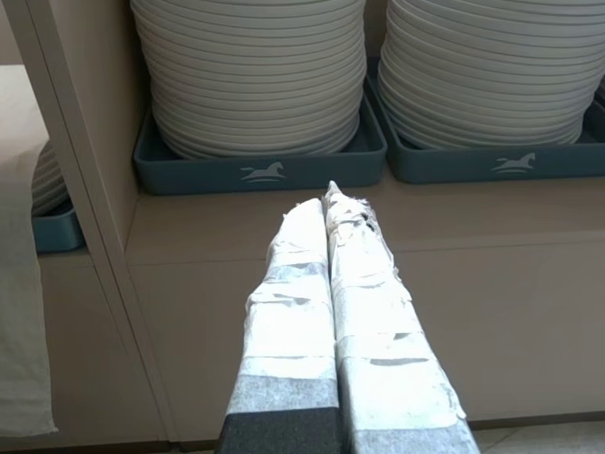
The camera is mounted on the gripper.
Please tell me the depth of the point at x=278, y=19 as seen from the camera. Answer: Around 42.3 cm
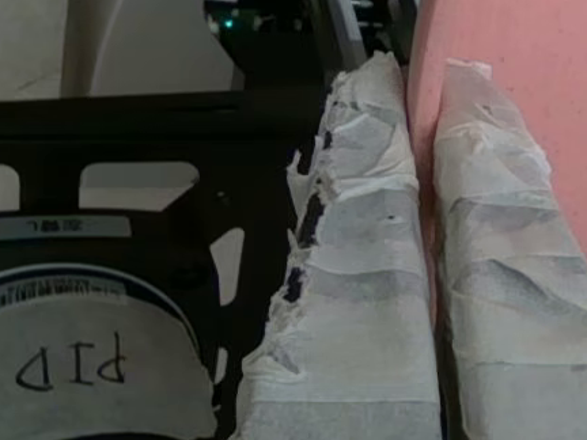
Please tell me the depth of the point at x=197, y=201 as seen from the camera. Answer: Around 30.7 cm
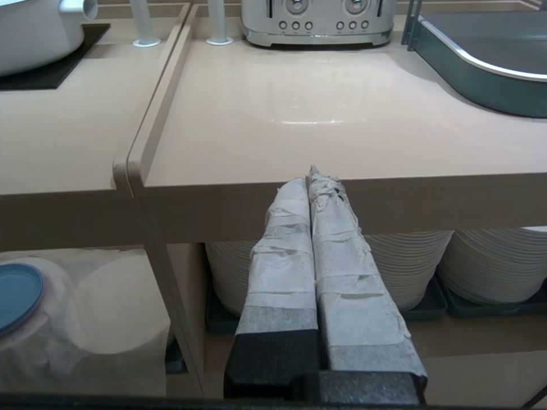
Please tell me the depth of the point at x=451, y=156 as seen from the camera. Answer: Around 43.1 cm
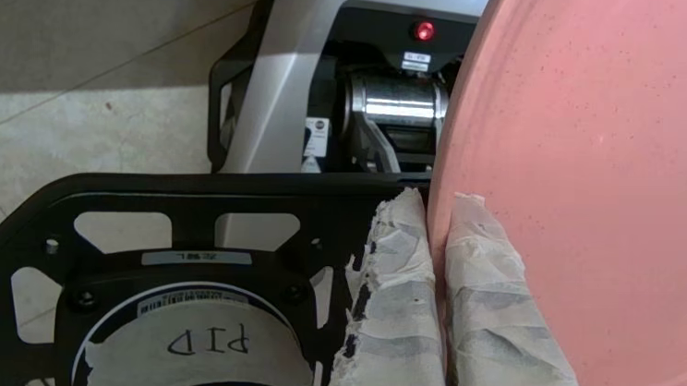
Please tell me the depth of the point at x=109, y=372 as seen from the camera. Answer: Around 19.7 cm
